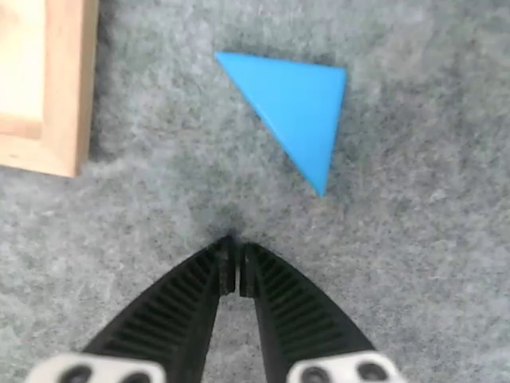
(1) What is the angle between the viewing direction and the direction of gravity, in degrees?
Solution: ~19°
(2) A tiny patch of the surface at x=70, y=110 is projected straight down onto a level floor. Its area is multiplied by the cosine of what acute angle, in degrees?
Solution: ~2°
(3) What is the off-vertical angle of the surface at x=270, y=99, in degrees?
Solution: ~84°
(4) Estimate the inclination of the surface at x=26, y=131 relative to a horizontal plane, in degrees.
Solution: ~66°
